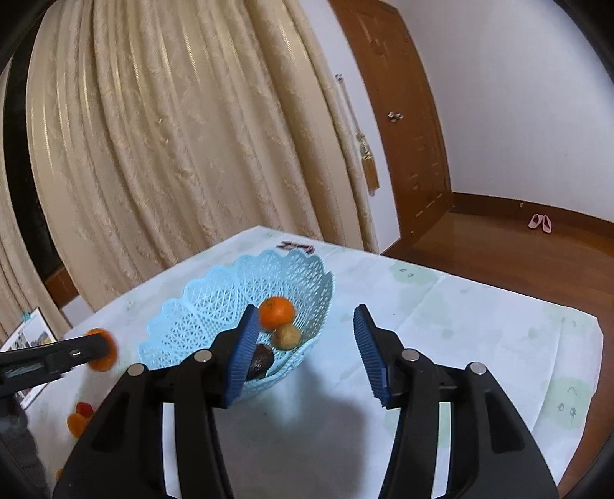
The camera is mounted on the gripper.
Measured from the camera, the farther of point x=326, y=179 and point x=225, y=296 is point x=326, y=179.
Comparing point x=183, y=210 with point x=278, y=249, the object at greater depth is point x=183, y=210.
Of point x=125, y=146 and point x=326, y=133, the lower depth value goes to point x=125, y=146.
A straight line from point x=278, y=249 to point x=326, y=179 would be 55.2 cm long.
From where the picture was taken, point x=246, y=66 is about 65.3 cm away.
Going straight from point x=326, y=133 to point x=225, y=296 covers 78.8 cm.
